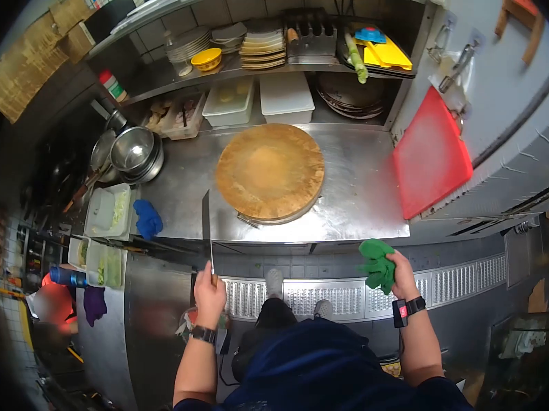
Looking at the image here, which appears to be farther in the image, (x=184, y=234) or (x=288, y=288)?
(x=288, y=288)

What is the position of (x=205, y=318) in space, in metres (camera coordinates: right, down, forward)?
(-0.163, 0.266, 0.425)

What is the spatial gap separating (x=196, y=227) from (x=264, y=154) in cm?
37.6

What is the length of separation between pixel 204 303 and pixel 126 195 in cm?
71.4

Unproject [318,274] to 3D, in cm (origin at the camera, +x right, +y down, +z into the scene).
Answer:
(29.3, 46.8, 135.1)

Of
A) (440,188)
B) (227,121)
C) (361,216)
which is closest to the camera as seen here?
(440,188)

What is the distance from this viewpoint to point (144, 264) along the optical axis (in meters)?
0.901

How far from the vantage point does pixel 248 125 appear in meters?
0.880

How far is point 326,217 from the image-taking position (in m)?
0.727

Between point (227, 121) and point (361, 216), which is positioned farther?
point (227, 121)

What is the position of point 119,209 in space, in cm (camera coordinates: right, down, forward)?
(-77.3, 2.2, 84.4)

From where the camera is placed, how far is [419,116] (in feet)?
1.651

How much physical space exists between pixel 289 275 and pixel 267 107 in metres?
1.085

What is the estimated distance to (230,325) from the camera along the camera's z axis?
122.8 cm

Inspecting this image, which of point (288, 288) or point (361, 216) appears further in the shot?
point (288, 288)

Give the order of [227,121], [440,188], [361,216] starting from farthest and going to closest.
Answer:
[227,121] → [361,216] → [440,188]

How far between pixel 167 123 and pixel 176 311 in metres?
1.076

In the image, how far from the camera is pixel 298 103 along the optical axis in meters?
0.737

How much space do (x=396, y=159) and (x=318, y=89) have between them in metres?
0.420

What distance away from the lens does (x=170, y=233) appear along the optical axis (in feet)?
2.563

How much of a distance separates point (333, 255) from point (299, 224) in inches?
28.90

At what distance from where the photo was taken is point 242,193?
67.5cm

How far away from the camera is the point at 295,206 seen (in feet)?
2.102
